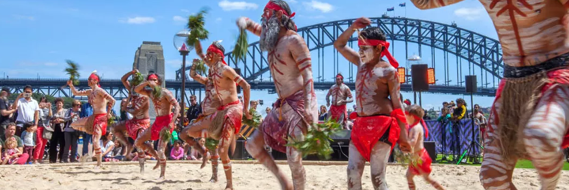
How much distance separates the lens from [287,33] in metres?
4.92

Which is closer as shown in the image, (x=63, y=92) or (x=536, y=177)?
(x=536, y=177)

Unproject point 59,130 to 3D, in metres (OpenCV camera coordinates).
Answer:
(-5.27, 0.82, 12.68)

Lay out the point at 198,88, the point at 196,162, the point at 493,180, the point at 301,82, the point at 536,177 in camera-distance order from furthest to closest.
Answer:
the point at 198,88
the point at 196,162
the point at 536,177
the point at 301,82
the point at 493,180

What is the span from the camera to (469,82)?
1607 cm

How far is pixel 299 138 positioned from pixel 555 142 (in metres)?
2.40

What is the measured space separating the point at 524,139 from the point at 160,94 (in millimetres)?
7308

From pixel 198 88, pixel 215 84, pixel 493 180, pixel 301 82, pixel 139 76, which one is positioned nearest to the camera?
pixel 493 180

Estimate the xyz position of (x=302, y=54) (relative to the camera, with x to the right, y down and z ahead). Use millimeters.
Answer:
(153, -352, 4758)

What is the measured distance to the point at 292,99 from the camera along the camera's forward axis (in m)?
4.80

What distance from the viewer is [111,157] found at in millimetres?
13731

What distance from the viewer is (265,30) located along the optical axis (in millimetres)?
5056

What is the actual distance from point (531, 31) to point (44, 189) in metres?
6.23

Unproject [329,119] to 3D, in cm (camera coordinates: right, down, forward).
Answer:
(36, 20, 437)

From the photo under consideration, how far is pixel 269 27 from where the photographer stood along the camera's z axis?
5.02 meters

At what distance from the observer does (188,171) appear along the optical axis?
9.81m

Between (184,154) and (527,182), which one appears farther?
(184,154)

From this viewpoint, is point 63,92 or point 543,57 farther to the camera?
point 63,92

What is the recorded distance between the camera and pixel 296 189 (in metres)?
4.83

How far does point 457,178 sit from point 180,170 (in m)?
4.92

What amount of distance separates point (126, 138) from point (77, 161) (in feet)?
10.8

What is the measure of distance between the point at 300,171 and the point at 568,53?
258cm

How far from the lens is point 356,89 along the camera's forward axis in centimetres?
448
